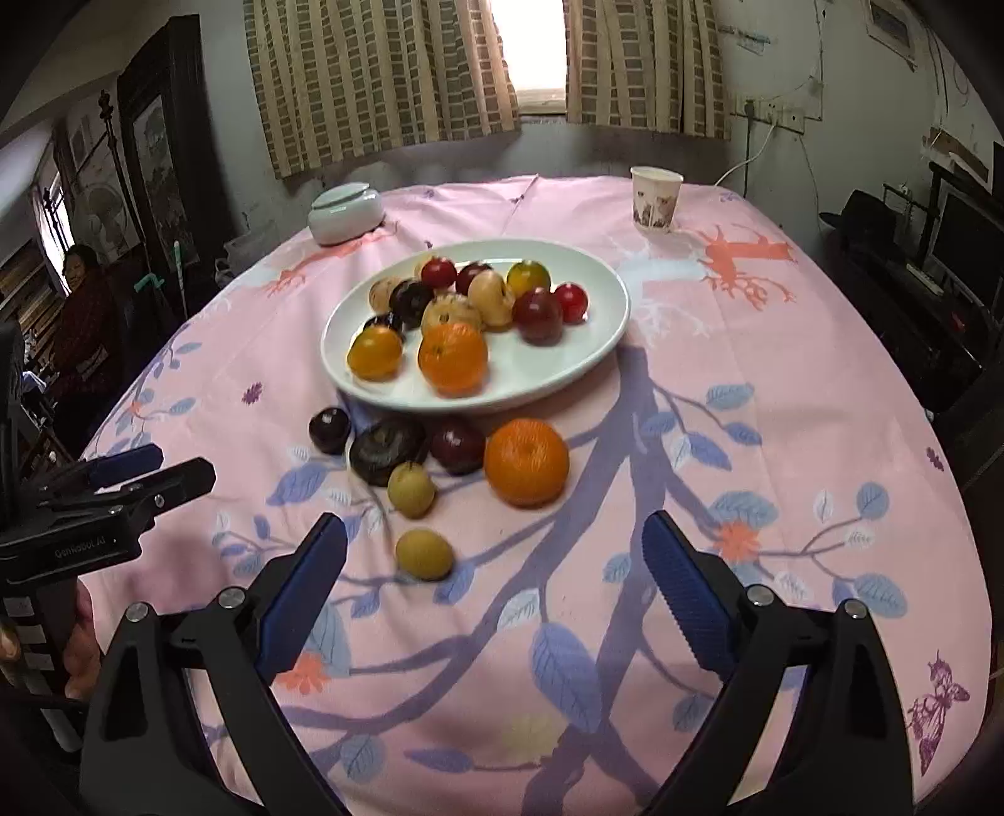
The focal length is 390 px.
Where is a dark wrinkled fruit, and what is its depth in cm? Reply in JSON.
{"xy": [384, 450], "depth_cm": 21.8}
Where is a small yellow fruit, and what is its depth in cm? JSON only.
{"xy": [424, 554], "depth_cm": 17.0}
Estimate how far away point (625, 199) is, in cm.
54.5
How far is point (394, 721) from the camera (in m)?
0.12
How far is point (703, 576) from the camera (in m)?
0.07
